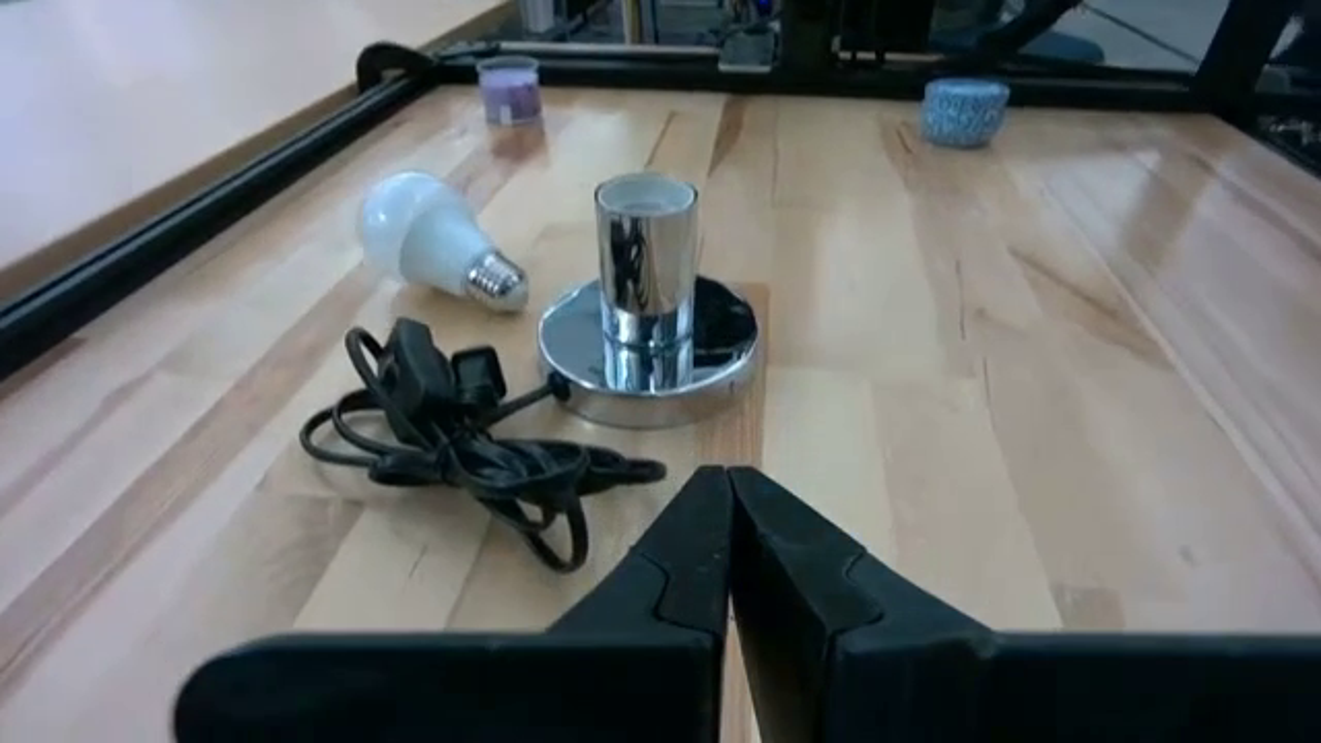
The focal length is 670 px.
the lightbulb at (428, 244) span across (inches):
1.8
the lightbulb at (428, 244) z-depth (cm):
31.6
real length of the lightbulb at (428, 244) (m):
0.074
